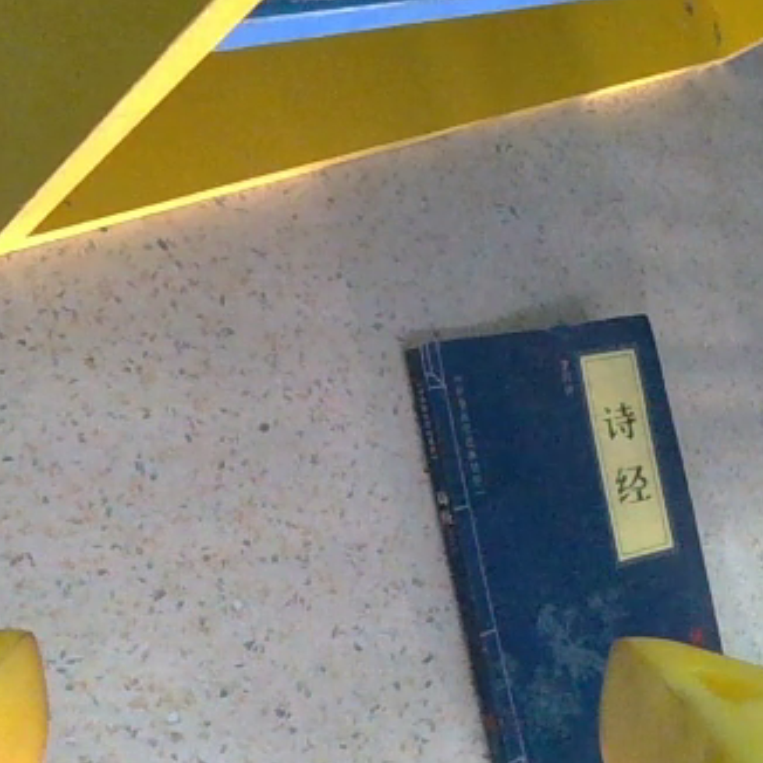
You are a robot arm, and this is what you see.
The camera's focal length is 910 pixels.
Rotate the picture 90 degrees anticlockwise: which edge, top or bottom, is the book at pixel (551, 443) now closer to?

top

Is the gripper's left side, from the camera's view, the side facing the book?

no

